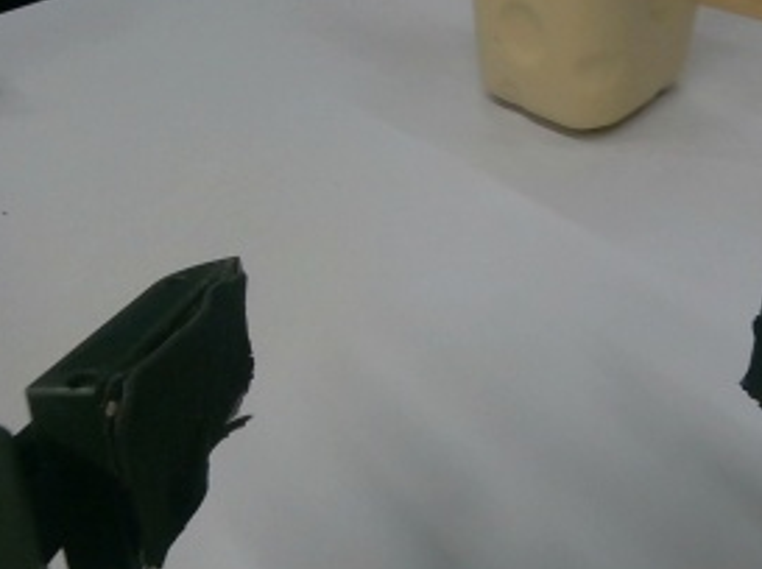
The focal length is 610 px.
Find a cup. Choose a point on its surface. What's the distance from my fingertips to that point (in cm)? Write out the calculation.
Where the fingertips would meet: at (485, 294), depth: about 11.2 cm
Cup: at (581, 15), depth: about 24.0 cm
Ahead = object depth - fingertip depth = 24.0 - 11.2 = 12.8 cm
Right of the fingertips: about 4.9 cm
Down from the fingertips: about -10.3 cm
Straight-line distance = sqrt(ahead^2 + right^2 + down^2) = sqrt(12.8^2 + 4.9^2 + (-10.3)^2) = 17.1 cm
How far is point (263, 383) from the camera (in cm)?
20.4
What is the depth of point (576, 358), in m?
0.197
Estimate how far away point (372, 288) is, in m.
0.229
